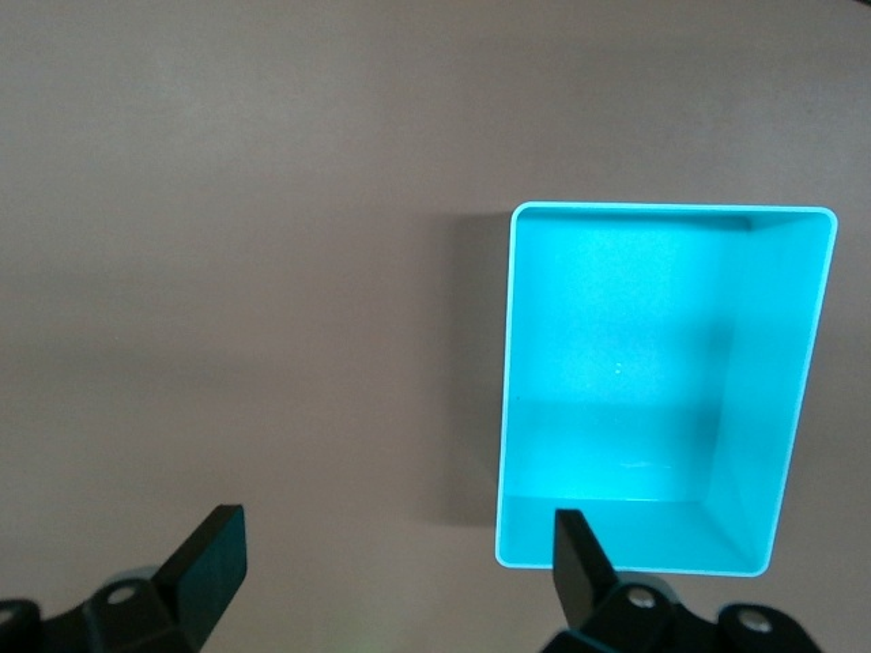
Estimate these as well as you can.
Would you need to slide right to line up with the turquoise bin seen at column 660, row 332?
Yes
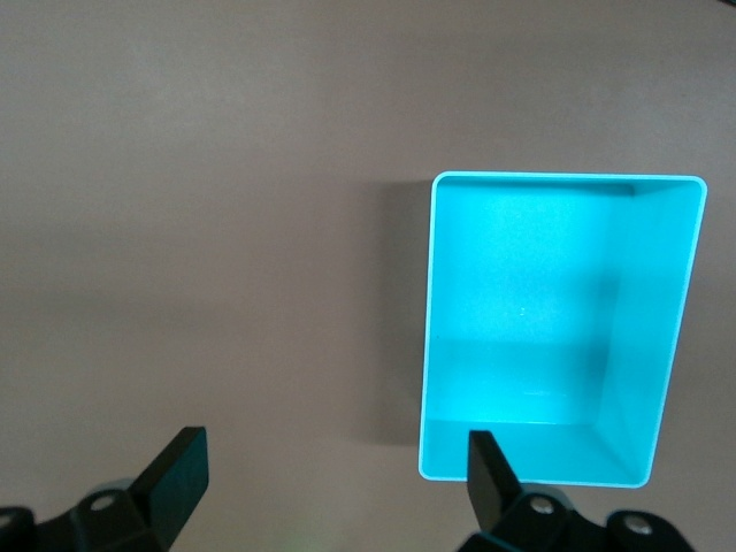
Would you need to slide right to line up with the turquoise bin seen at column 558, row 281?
Yes
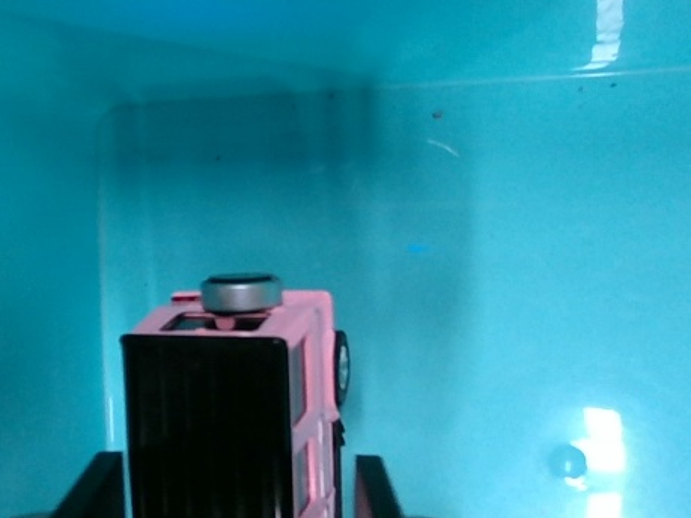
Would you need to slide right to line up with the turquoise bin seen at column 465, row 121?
Yes
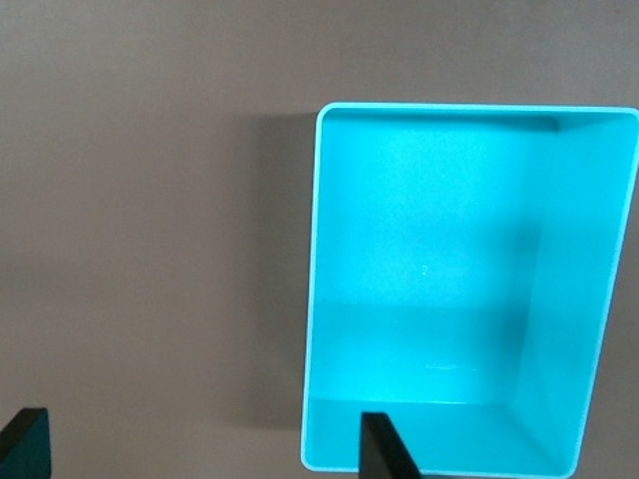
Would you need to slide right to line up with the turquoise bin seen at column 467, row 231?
Yes
